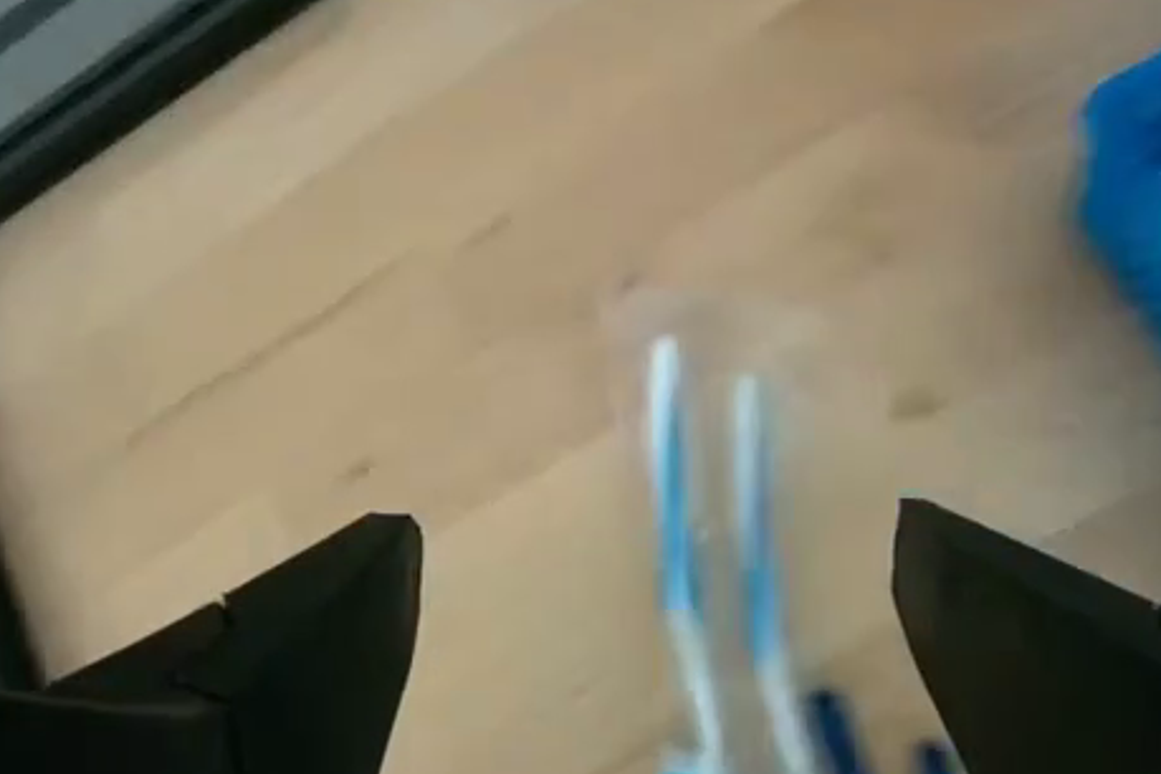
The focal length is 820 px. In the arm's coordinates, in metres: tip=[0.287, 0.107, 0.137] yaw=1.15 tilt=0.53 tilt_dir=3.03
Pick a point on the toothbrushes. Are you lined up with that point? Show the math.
Toothbrushes: at (679, 540)
Spot straight below the gripper: (697, 520)
Offset right in the picture ≈ -0.006 m
Offset up in the picture ≈ -0.007 m
Picture right, in the arm's axes = (cos(yaw), sin(yaw)) = (cos(1.15), sin(1.15)) = (0.408, 0.913)
Picture up, in the arm's axes = (-sin(yaw), cos(yaw)) = (-0.913, 0.408)
Move = offset right × picture right + offset up × picture up = -0.006 × (0.408, 0.913) + (-0.007) × (-0.913, 0.408) = (0.004, -0.008) m
Goal = tip + move = (0.287, 0.107) + (0.004, -0.008) = (0.291, 0.099) m
Length of the move = √(0.004² + (-0.008)²) = 0.009 m
Lined up (within 0.02 m)? 0.009 < 0.02, so yes
